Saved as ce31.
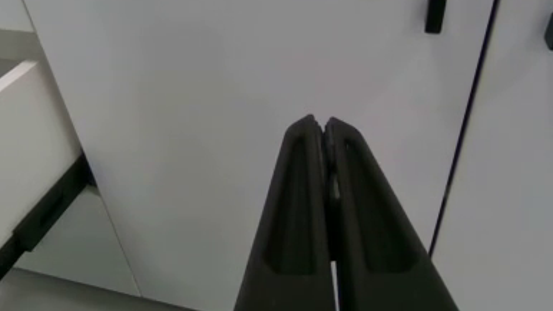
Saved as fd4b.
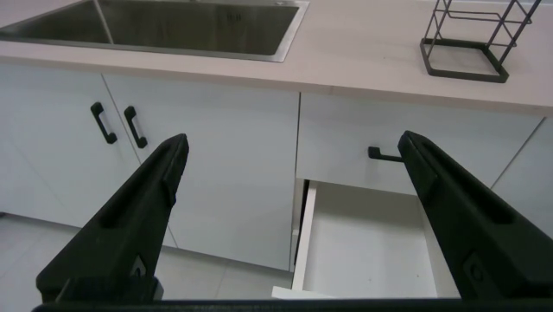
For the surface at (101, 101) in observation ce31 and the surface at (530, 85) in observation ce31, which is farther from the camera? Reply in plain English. Farther: the surface at (101, 101) in observation ce31
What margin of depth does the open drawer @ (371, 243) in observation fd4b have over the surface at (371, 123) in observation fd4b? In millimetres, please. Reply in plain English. I'd say 204 mm.
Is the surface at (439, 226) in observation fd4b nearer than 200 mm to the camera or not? yep
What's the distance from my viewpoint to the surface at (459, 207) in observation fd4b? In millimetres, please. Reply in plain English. Close to 92 mm.
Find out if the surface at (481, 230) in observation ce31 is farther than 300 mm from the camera yep
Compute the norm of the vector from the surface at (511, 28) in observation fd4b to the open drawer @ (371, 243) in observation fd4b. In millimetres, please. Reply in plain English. Close to 616 mm.
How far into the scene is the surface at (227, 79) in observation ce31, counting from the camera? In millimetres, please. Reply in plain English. 415 mm or so.
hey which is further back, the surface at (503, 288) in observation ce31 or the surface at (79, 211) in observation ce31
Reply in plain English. The surface at (79, 211) in observation ce31 is further away.
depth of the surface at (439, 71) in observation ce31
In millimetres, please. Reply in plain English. Depth: 357 mm.
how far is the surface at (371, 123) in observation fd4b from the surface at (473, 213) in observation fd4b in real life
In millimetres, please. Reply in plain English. ~435 mm
